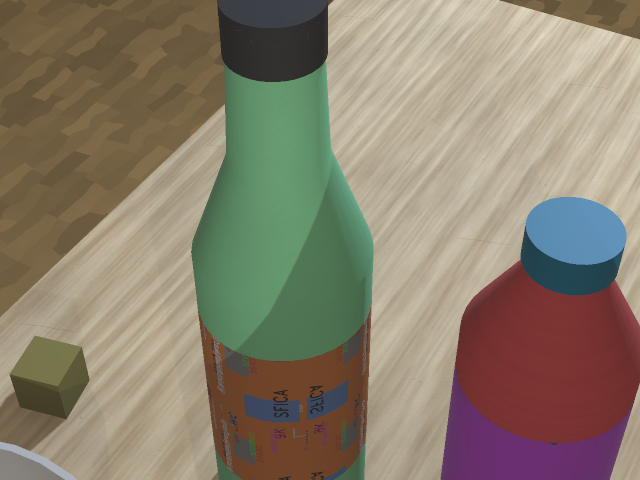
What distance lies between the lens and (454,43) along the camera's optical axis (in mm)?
689

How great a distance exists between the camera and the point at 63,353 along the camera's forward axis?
47.3 cm

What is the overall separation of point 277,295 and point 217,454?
11.1 cm

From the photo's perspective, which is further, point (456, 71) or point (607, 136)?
point (456, 71)

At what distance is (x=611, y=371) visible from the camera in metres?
0.338

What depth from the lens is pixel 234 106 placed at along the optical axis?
30.5 centimetres

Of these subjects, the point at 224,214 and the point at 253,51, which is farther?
the point at 224,214

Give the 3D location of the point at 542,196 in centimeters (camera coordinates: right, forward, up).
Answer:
(12.0, 58.2, 2.3)

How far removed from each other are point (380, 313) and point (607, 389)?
0.632 feet

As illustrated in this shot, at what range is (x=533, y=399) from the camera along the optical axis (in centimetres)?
33.8

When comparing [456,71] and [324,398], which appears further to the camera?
[456,71]

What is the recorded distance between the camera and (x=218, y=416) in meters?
0.391

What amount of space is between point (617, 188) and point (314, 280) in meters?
0.305

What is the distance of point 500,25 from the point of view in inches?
27.71

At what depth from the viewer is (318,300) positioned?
0.335 meters

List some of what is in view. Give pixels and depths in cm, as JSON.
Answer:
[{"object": "bottle", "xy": [283, 260], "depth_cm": 32.7}]

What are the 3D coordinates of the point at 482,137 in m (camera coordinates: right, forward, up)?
(0.093, 0.619, 0.059)

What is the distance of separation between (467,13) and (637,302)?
26.7cm
